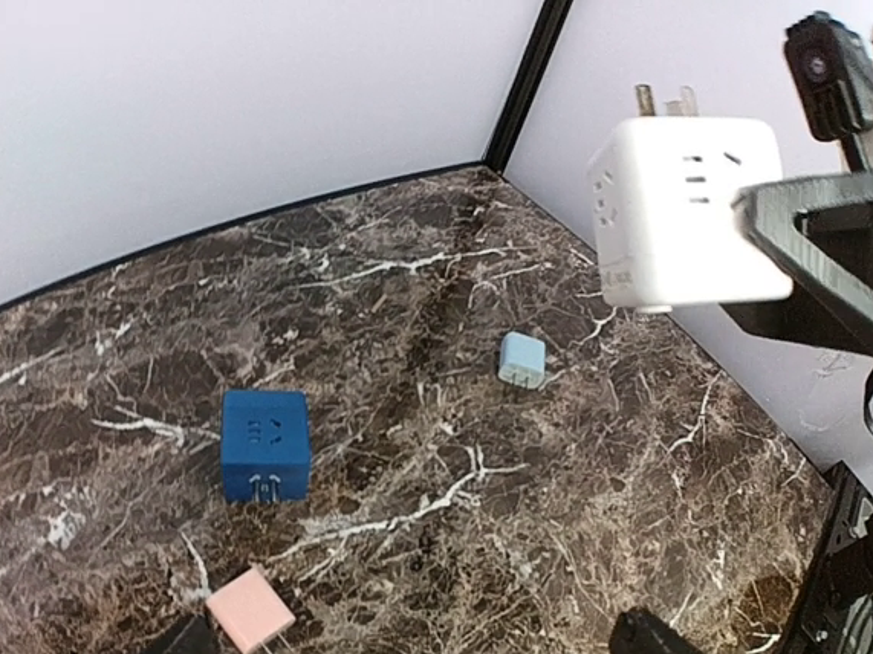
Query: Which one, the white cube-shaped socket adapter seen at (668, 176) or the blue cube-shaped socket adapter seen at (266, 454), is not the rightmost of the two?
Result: the blue cube-shaped socket adapter
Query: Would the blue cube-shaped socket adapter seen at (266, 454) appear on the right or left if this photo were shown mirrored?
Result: right
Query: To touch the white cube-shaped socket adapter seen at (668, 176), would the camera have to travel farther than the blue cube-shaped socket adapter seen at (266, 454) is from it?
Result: no
